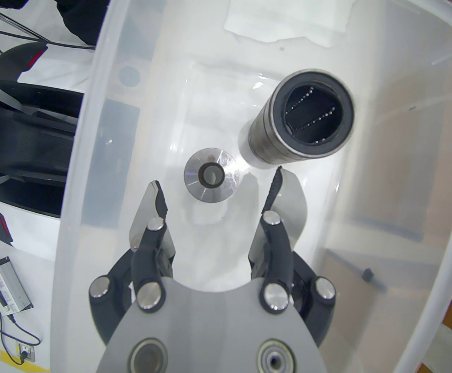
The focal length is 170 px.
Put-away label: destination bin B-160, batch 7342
Prompt: Does the small conical metal bushing at 211,174 fit in 7.2 centimeters of space side to side? Return a boolean.
Response: True

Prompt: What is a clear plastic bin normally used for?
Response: It is normally used for storing or carrying items.

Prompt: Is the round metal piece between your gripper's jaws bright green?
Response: No, the round metal piece is silver.

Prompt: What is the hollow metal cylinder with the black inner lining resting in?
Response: A clear plastic bin.

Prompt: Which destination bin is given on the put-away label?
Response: B-160

